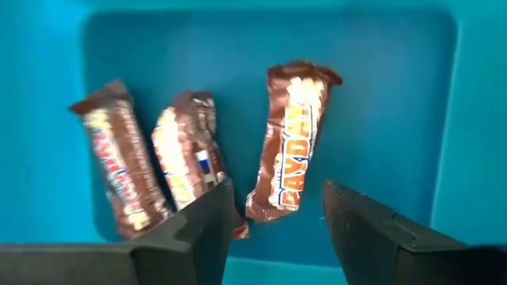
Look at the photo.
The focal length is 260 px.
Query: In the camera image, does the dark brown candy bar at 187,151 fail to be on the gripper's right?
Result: Yes
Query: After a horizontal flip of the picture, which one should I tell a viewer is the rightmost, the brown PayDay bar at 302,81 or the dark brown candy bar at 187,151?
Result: The dark brown candy bar
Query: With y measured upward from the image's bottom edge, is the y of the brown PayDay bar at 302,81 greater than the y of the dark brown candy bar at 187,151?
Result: Yes
